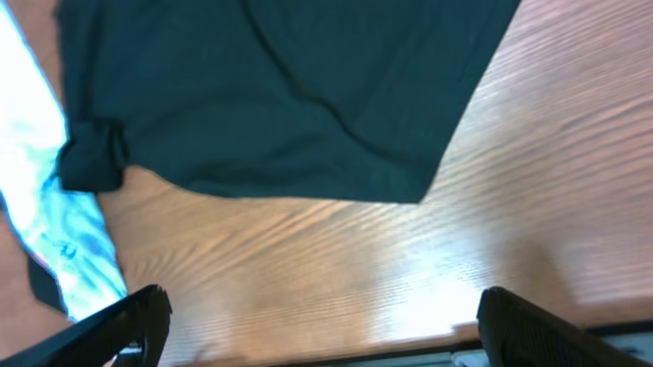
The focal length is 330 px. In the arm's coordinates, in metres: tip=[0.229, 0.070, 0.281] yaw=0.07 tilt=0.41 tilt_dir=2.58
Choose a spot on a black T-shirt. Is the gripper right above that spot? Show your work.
Black T-shirt: at (266, 97)
Going straight down, the gripper lands at: (412, 166)
Offset right in the image ≈ -0.183 m
Offset up in the image ≈ 0.078 m
Image right, in the arm's axes = (cos(yaw), sin(yaw)) = (cos(0.07), sin(0.07)) = (0.998, 0.070)
Image up, in the arm's axes = (-sin(yaw), cos(yaw)) = (-0.070, 0.998)
Move = offset right · image right + offset up · image up = -0.183 · (0.998, 0.070) + 0.078 · (-0.070, 0.998) = (-0.188, 0.065) m
Target = tip + move = (0.229, 0.070) + (-0.188, 0.065) = (0.041, 0.135) m
Length of the move = √((-0.188)² + 0.065²) = 0.199 m
Lined up (within 0.02 m)? 0.199 ≥ 0.02, so no
